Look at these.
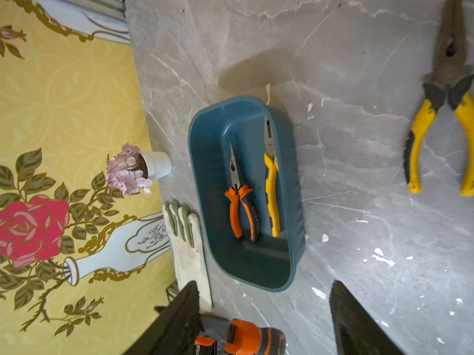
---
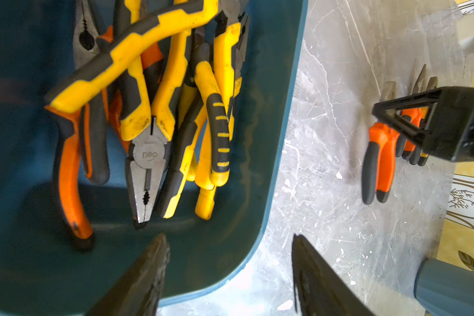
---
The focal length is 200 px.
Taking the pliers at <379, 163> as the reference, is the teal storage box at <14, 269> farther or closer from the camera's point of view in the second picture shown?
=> closer
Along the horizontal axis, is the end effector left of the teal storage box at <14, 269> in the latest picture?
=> no
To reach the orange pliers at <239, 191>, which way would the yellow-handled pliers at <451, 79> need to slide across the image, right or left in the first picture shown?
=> left
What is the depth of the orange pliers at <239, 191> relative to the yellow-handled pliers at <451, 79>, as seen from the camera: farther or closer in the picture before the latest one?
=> farther
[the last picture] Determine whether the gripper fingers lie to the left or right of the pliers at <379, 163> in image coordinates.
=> left
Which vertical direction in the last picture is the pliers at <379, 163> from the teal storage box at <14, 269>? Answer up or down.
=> up
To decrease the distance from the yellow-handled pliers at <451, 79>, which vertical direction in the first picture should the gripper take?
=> up
